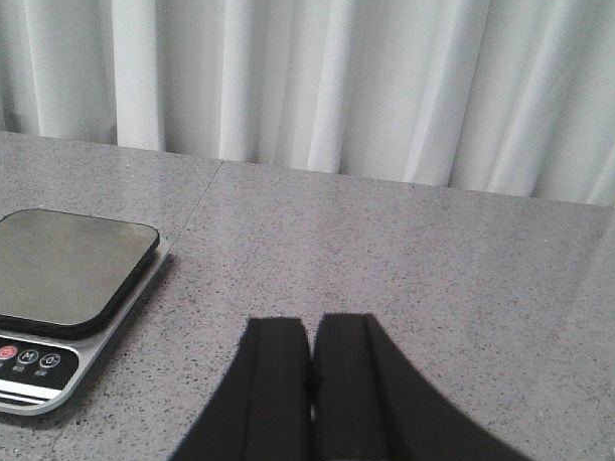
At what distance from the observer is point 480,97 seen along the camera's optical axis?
68.4 cm

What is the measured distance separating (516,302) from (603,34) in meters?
0.396

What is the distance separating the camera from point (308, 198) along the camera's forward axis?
2.059 ft

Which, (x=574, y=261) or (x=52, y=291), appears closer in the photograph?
(x=52, y=291)

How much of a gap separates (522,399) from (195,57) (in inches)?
22.00

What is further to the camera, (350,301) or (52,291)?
(350,301)

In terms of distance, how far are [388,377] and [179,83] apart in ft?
2.201

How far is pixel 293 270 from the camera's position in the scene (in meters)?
0.482

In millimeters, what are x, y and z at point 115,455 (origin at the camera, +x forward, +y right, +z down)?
(292, -112, 131)

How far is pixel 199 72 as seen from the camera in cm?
67.9

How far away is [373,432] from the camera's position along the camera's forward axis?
0.252 feet

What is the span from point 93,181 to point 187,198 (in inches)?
4.70

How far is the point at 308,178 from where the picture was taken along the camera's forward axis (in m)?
0.686

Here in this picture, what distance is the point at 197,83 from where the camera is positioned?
0.686 meters

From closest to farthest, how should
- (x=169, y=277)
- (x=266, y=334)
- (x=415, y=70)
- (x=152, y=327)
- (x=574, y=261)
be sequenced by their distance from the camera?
(x=266, y=334) < (x=152, y=327) < (x=169, y=277) < (x=574, y=261) < (x=415, y=70)

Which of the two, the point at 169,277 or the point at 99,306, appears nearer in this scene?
the point at 99,306

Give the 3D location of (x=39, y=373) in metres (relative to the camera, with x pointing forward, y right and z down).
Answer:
(0.309, -0.166, 0.089)

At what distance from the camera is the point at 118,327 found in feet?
1.241

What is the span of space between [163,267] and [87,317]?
12.8cm

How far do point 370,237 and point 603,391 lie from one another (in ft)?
0.845

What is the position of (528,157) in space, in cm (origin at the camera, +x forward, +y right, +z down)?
(70.3, 31.1, -10.3)

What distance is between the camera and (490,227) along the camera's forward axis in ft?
2.017

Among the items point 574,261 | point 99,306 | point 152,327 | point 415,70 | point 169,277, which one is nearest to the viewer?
point 99,306
